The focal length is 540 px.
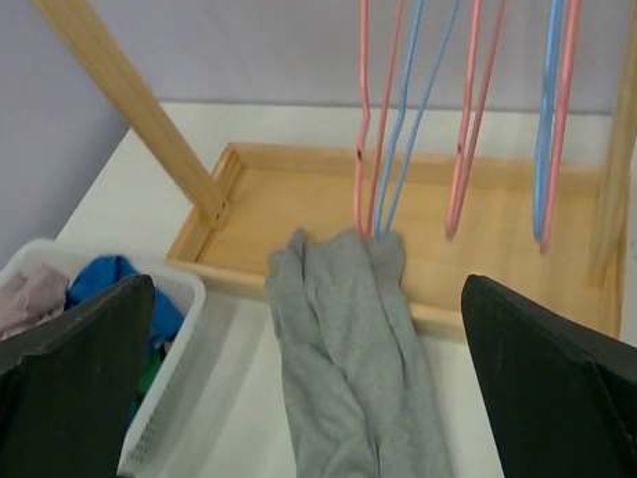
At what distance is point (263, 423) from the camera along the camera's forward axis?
2.130 feet

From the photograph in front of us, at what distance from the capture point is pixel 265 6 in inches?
30.63

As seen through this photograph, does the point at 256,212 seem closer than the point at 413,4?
No

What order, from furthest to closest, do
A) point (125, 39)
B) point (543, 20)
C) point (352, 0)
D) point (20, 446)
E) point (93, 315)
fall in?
point (125, 39)
point (352, 0)
point (543, 20)
point (93, 315)
point (20, 446)

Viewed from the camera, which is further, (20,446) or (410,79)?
(410,79)

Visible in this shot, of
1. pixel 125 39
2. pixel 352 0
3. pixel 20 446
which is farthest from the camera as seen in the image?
pixel 125 39

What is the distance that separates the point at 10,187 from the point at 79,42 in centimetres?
46.1

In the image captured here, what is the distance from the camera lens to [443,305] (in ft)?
2.161

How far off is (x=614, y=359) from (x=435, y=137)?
2.492 feet

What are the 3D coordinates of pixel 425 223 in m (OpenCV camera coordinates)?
(0.144, -0.021, 0.729)

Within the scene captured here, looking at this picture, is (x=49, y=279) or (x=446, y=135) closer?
(x=49, y=279)

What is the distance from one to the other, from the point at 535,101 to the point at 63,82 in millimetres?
801

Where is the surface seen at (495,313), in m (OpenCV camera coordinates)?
(0.040, 0.017, 0.125)

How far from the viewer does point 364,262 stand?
0.652 meters

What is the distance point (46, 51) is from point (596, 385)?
1043 mm

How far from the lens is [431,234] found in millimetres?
717

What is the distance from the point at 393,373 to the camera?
0.612 m

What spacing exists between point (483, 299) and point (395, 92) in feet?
2.499

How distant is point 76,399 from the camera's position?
102mm

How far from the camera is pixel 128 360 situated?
130 millimetres

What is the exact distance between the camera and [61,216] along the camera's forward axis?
100.8 centimetres

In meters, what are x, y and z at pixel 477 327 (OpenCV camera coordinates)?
(0.040, 0.022, 0.138)

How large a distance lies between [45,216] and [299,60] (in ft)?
1.773
